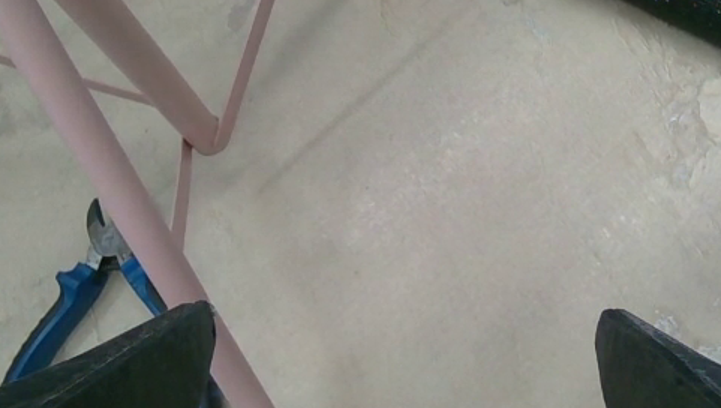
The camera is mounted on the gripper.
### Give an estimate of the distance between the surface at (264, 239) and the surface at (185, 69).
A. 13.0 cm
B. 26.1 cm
A. 13.0 cm

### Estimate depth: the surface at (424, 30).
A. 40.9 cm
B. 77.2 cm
A. 40.9 cm

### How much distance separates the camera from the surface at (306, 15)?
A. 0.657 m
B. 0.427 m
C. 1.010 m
B. 0.427 m

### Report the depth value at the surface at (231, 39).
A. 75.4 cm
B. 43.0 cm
B. 43.0 cm

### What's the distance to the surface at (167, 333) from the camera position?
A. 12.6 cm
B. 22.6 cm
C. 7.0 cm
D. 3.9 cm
A. 12.6 cm

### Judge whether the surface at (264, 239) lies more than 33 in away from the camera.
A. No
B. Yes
A. No

